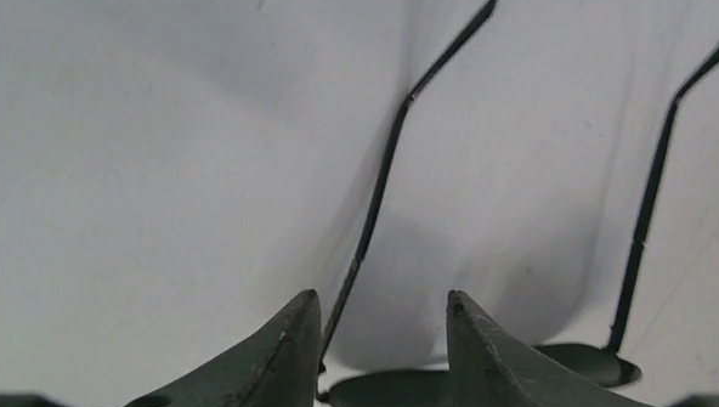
The surface at [6, 334] sits 16.9 cm from the camera.
The surface at [493, 55] sits 18.3 cm from the camera.
The surface at [485, 146] sits 19.5 cm from the camera.
The surface at [177, 54] sits 15.6 cm from the camera.
The surface at [617, 237] sits 23.3 cm from the camera.
The surface at [541, 299] sits 23.2 cm from the camera.
